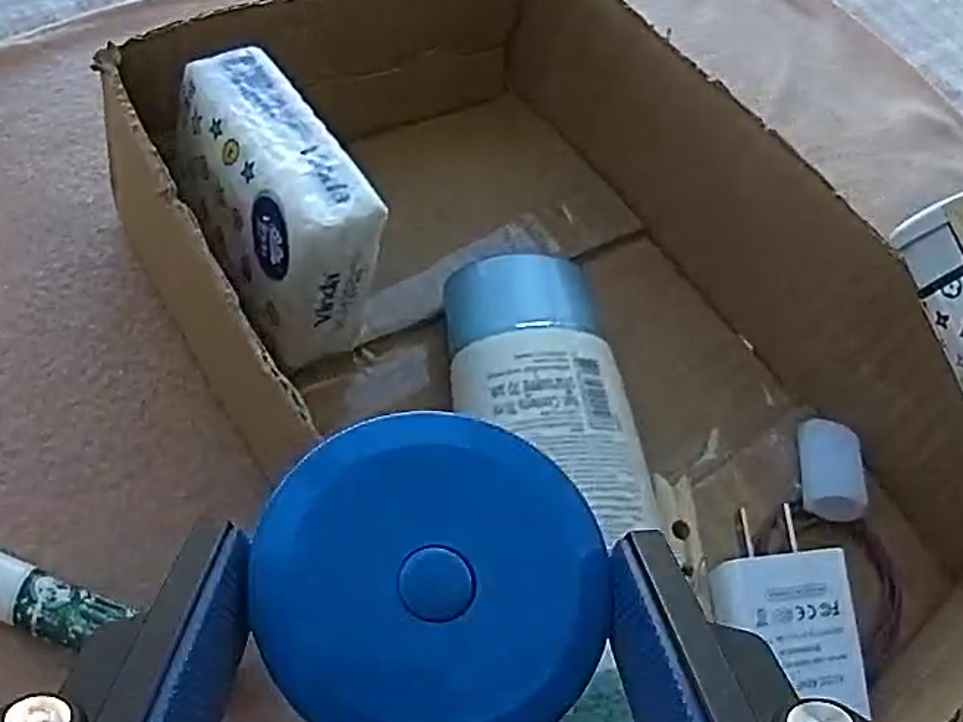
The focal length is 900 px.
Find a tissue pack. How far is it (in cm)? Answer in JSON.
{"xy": [279, 195], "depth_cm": 21.4}
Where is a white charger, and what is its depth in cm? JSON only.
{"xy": [793, 606], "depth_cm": 19.8}
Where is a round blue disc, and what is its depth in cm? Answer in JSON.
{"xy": [429, 592], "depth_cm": 11.2}
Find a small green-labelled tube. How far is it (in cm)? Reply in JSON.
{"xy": [30, 592], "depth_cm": 18.7}
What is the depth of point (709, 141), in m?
0.280
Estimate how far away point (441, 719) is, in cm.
10.6
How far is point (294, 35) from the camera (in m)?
0.271
